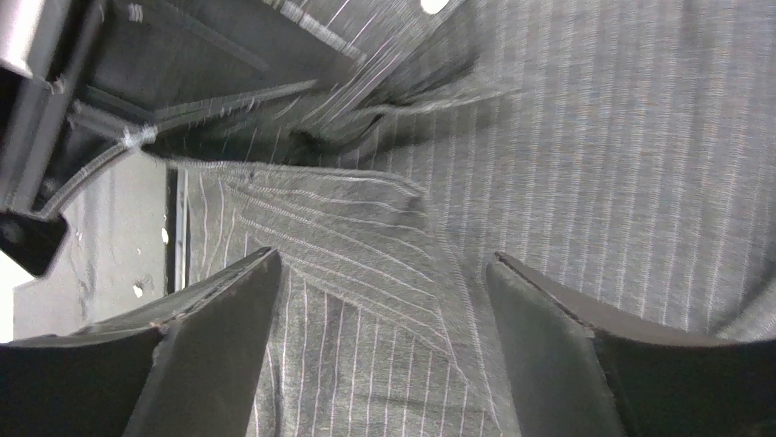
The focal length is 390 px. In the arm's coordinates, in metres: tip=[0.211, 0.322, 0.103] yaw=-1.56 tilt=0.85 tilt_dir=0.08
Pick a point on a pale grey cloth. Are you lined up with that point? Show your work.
Pale grey cloth: pixel (596, 173)
Where the gripper would land if it went straight down: (395, 239)
Offset right in the image: about 0.116 m
Offset up in the image: about 0.038 m
Image right, in the arm's axes = (cos(yaw), sin(yaw)) = (cos(-1.56), sin(-1.56)) = (0.011, -1.000)
Image up, in the arm's axes = (-sin(yaw), cos(yaw)) = (1.000, 0.011)
Move = offset right * image right + offset up * image up = 0.116 * (0.011, -1.000) + 0.038 * (1.000, 0.011) = (0.039, -0.116) m
Target = tip + move = (0.211, 0.322) + (0.039, -0.116) = (0.250, 0.206) m
Distance to move = sqrt(0.039^2 + (-0.116)^2) = 0.122 m
Lined up (within 0.02 m)? 0.122 >= 0.02, so no
